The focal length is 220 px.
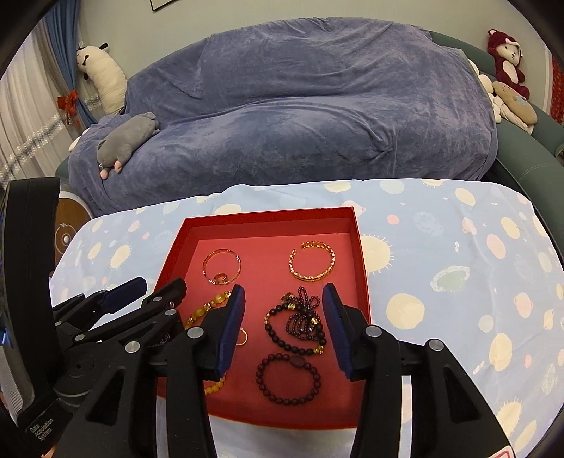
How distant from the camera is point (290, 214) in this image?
0.914 ft

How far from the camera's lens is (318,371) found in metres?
0.188

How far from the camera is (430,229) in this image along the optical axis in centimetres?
27.3

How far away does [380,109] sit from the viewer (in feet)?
2.321

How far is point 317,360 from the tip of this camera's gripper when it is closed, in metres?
0.116

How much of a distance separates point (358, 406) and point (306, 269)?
0.571 ft

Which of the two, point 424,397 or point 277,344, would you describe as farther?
point 277,344

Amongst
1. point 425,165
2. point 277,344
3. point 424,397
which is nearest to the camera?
point 424,397

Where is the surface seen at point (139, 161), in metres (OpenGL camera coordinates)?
(-0.671, 0.353, -0.818)

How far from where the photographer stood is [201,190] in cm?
84.0

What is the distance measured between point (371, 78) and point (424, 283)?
3.443 feet

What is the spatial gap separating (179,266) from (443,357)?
0.307m

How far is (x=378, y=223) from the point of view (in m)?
0.299

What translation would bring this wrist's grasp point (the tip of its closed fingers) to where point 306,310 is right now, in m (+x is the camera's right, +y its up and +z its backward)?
(0.023, -0.040, -0.089)

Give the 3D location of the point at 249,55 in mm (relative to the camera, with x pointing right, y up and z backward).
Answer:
(-178, 955, -839)

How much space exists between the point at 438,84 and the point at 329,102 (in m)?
0.590

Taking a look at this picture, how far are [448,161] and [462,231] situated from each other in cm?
64.7

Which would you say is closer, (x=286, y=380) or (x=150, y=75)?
(x=286, y=380)

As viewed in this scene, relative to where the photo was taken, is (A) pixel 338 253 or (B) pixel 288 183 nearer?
(A) pixel 338 253

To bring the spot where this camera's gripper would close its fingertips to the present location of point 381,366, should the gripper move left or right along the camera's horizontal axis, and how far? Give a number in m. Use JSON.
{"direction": "right", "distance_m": 0.032}

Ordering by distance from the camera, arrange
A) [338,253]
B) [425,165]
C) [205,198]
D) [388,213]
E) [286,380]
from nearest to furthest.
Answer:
[286,380] → [338,253] → [388,213] → [205,198] → [425,165]

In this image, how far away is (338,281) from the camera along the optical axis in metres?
0.251

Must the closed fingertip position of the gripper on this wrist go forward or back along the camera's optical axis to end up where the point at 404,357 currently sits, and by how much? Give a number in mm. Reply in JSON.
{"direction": "back", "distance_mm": 64}

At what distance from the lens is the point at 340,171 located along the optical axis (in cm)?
77.7

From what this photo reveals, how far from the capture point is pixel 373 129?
66.9 centimetres

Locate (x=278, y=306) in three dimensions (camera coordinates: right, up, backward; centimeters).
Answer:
(-0.6, -7.6, -23.3)

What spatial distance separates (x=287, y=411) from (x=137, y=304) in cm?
26.4
